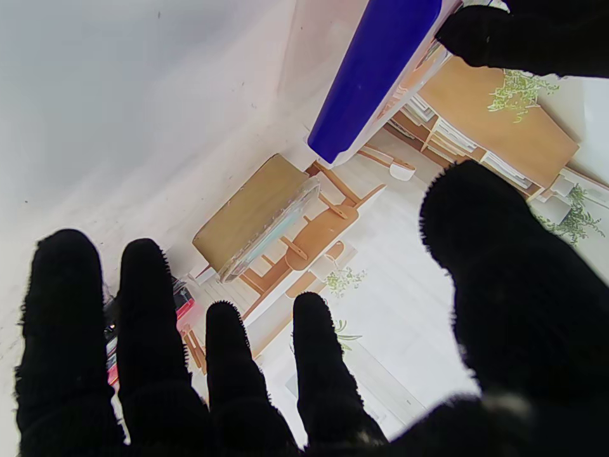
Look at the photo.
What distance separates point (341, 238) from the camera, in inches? 27.3 in
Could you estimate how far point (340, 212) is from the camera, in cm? 71.5 cm
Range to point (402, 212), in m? 0.730 m
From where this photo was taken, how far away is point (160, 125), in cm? 18.4 cm
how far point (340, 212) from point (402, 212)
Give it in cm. 12.8 cm
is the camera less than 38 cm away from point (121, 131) Yes
